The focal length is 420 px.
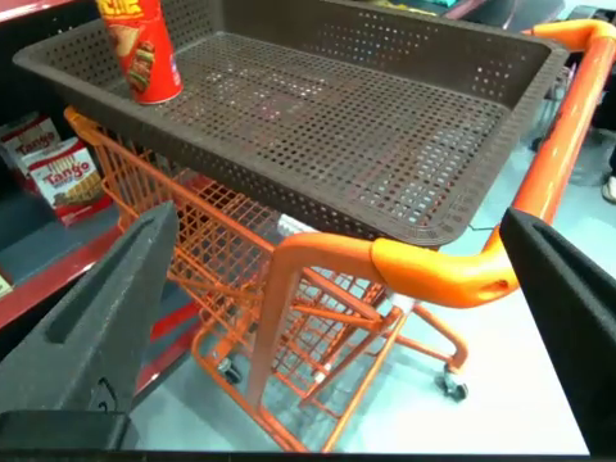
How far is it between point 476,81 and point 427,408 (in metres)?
0.822

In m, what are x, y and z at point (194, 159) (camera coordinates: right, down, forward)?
(-0.107, -0.067, 0.395)

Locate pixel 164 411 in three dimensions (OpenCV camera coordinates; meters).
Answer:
(-0.343, 0.433, 1.009)

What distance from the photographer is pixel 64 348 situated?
74 millimetres

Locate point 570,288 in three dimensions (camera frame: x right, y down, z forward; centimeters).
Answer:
(5.7, 1.2, 8.9)

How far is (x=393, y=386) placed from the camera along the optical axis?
107.5cm

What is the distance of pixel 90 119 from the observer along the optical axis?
525mm

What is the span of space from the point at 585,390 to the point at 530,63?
19.64 inches

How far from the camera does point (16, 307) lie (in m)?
0.703

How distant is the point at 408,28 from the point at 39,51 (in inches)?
18.24

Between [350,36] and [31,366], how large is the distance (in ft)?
2.005

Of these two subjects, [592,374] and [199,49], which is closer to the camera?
[592,374]

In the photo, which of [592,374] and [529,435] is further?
[529,435]

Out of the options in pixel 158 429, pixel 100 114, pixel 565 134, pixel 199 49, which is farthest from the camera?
pixel 158 429

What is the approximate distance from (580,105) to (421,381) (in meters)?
0.860

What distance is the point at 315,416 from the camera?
3.312ft

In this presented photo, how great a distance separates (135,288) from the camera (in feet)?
0.305

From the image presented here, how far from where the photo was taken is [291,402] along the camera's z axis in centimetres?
102.3

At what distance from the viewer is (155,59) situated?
0.519m

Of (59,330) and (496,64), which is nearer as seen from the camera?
(59,330)

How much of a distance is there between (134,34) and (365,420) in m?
0.942

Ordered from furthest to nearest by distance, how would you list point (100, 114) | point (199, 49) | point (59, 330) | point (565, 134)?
point (199, 49), point (100, 114), point (565, 134), point (59, 330)

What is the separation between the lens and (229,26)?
69.8 cm
